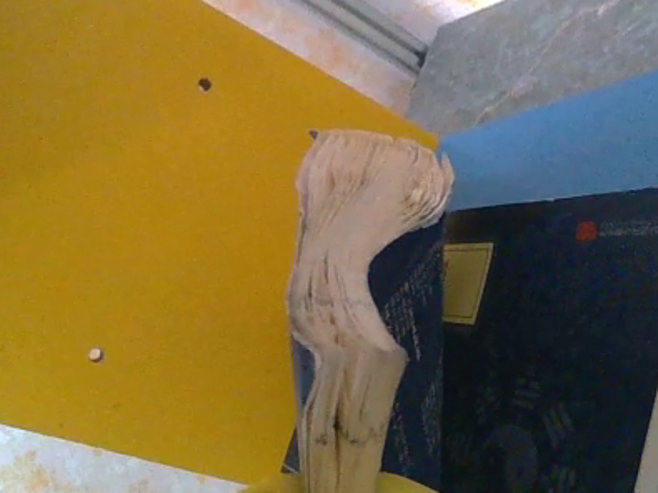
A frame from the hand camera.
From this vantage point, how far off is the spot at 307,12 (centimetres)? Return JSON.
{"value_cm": 76.7}

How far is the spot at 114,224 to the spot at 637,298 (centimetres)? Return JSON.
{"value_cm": 20.5}

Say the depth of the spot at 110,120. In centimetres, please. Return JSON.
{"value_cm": 28.0}

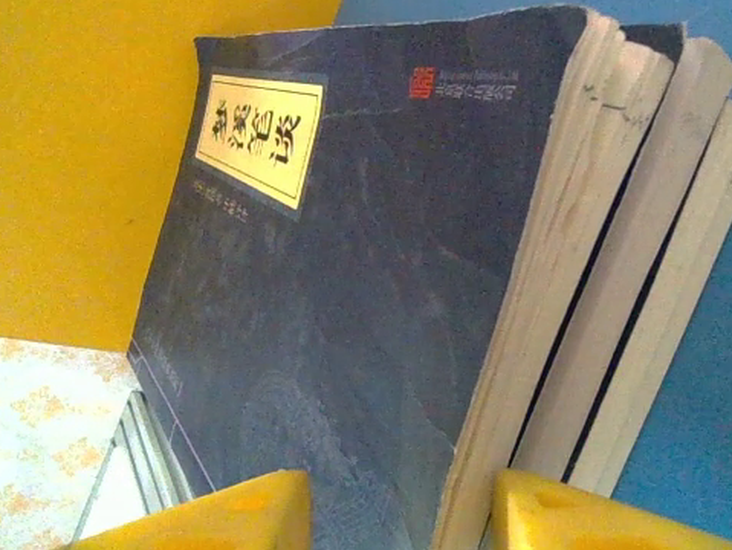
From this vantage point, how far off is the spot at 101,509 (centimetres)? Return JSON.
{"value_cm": 75.9}

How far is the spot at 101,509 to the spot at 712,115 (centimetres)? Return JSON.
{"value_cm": 83.5}

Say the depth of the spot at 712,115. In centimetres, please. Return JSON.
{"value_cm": 8.7}

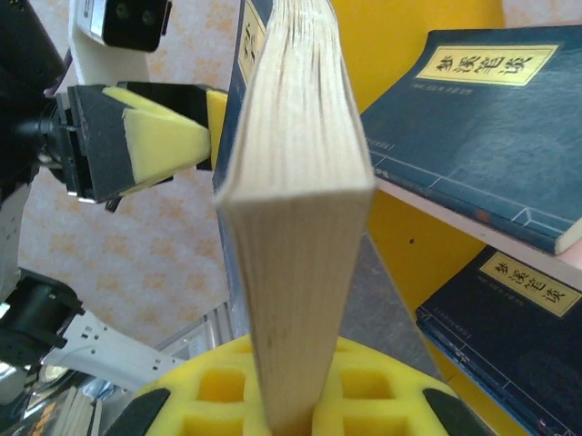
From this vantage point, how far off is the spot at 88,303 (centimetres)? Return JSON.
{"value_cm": 77.2}

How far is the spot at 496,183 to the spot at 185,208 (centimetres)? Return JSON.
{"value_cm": 66.2}

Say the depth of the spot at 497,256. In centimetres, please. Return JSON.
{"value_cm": 40.1}

